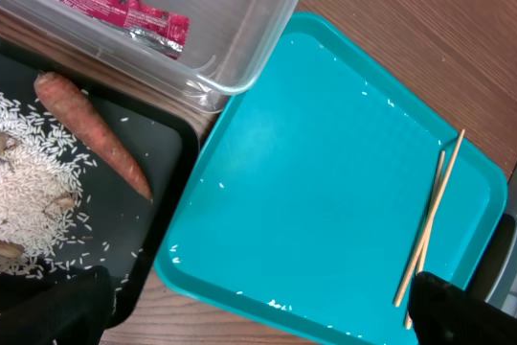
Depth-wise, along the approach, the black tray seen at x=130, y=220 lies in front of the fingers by 16.5 centimetres.
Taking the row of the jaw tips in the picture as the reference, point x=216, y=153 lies above it.
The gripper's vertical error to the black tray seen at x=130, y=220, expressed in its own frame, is 9.1 centimetres down.
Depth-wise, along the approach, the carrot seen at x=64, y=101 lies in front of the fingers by 16.2 centimetres.
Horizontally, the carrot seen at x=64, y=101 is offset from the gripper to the left.
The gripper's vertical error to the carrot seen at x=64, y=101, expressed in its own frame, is 1.9 centimetres up.
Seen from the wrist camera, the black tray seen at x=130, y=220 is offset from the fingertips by 12.1 centimetres to the left.
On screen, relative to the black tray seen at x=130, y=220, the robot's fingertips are lower.
